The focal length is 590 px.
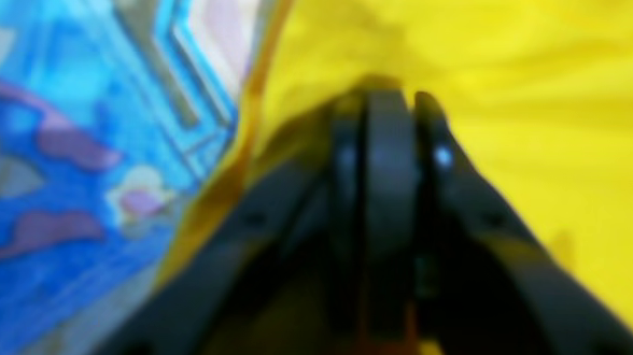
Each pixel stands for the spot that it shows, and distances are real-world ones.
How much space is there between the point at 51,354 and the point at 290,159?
2.01 inches

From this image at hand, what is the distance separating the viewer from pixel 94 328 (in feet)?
0.340

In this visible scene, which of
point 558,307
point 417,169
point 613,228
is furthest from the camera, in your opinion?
point 613,228

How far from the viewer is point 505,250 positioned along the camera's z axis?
75 millimetres

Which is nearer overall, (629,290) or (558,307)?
(558,307)

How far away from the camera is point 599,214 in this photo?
12.7cm

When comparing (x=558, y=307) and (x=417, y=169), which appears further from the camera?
(x=417, y=169)

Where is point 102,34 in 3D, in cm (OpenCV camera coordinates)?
(-3.4, -2.3, 10.0)

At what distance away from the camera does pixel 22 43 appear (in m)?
0.097

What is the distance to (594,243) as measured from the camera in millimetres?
128

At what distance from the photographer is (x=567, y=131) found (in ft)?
0.395

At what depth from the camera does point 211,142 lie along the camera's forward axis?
106 mm

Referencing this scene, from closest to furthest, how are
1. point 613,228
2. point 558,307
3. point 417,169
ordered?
point 558,307 < point 417,169 < point 613,228

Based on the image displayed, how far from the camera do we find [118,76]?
0.332ft

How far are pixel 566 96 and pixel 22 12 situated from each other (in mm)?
101

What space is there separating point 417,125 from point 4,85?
2.56 inches

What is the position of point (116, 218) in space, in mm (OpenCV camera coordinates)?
(-33, 7, 104)

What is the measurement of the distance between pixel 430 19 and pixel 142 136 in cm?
5.5

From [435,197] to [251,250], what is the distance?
3.0 cm

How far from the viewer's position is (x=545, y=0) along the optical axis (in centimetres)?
11.4

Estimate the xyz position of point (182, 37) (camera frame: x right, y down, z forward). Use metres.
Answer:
(-0.022, -0.024, 0.103)
